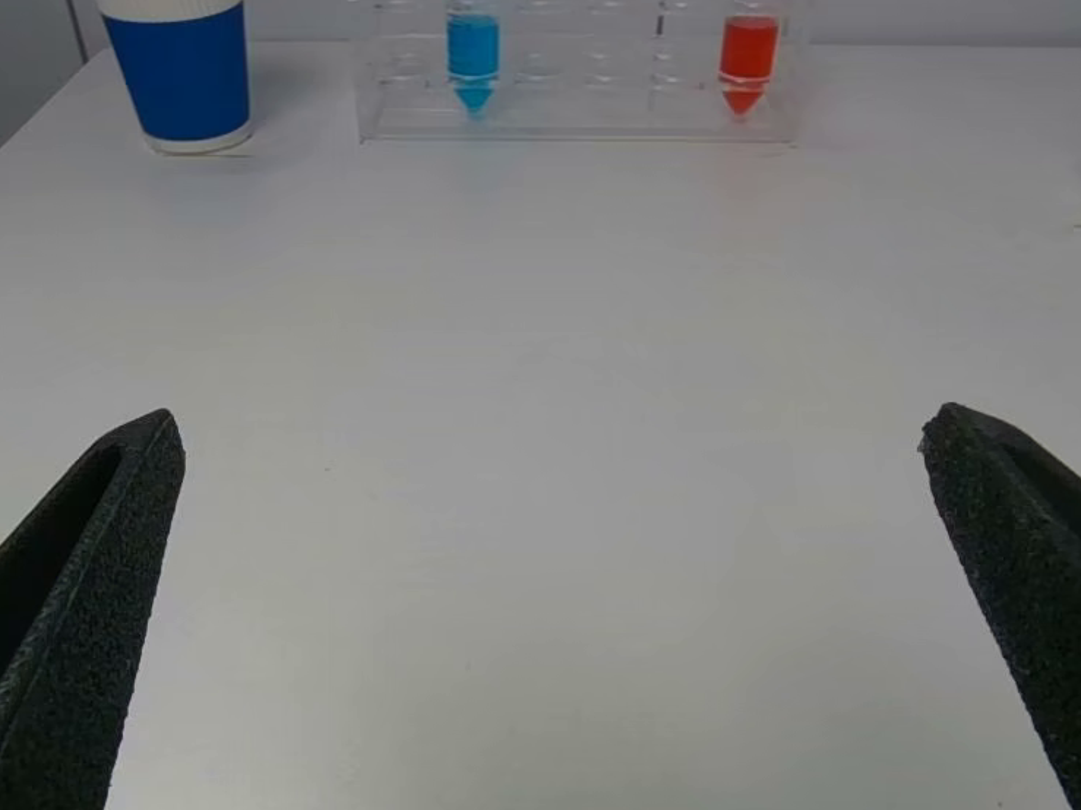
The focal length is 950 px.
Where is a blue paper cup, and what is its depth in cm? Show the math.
Location: (185, 100)
Opposite edges: (115, 51), (244, 43)
Span in pixels = sqrt((244 - 115)^2 + (51 - 43)^2) = 129 px
Actual span ≈ 6.3 cm
Distance = focal length * actual span / span in pixels = 950 * 6.3 / 129 = 46.4 cm
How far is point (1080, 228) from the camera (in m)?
0.44
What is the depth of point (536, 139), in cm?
51.8
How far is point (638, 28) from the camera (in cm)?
64.9
